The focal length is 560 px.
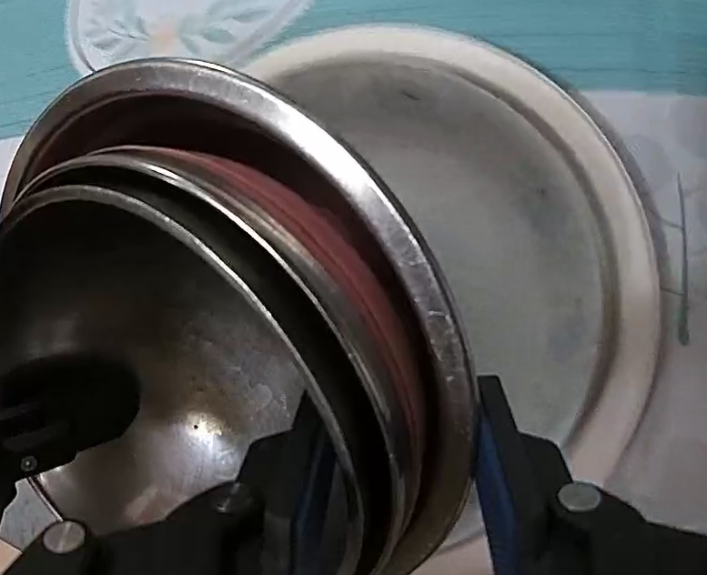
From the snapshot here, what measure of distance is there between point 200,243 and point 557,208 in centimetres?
12.9

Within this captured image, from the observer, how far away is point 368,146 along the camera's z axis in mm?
203

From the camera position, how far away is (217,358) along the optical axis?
0.476ft

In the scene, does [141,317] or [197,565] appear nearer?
[197,565]

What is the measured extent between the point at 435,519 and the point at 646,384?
10.3cm

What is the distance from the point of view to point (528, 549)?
0.071 m

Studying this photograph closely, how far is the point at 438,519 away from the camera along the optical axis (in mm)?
113

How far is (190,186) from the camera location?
9.9cm

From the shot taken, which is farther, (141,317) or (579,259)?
(579,259)

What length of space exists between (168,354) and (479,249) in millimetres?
109

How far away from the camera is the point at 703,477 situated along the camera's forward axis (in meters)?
0.172

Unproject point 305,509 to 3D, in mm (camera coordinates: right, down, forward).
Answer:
(-8, 35, 82)

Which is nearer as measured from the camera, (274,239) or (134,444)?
(274,239)

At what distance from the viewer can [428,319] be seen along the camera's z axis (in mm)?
105

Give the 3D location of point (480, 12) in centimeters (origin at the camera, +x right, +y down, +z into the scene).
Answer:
(5.4, -11.9, 21.6)

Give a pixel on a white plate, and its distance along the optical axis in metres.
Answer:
(609, 247), 0.178 metres

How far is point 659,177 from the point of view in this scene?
18.8cm
